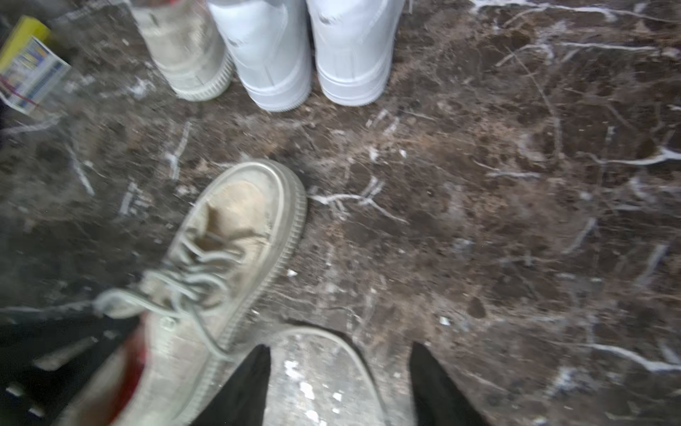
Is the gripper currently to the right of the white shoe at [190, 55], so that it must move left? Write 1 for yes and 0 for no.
1

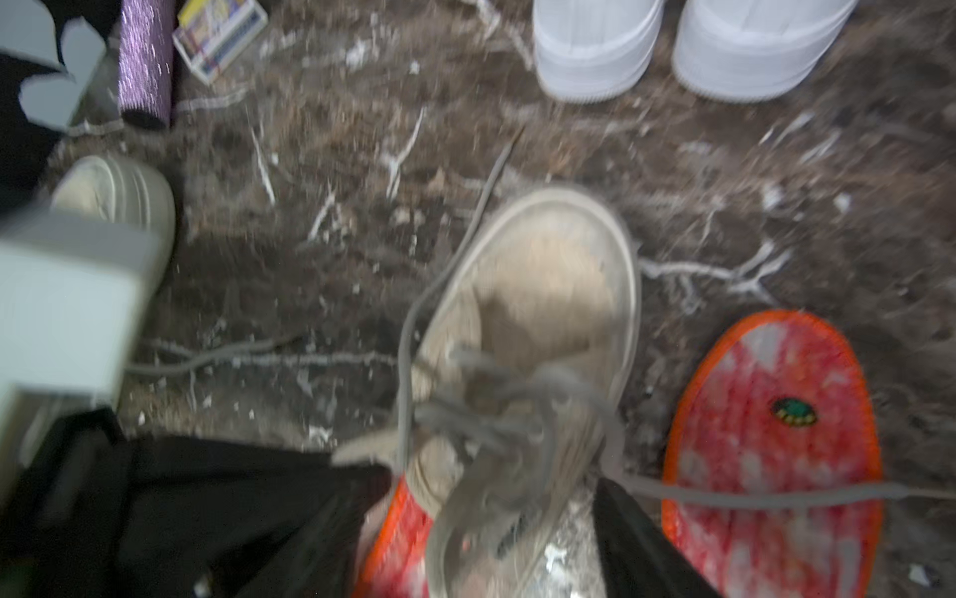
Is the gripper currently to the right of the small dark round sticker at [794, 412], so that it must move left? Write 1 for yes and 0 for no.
0

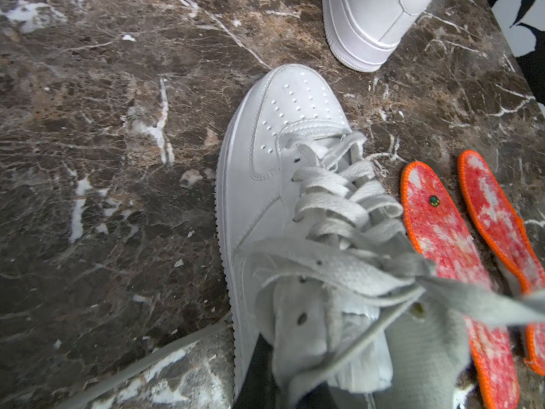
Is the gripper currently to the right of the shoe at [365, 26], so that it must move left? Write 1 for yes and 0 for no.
0

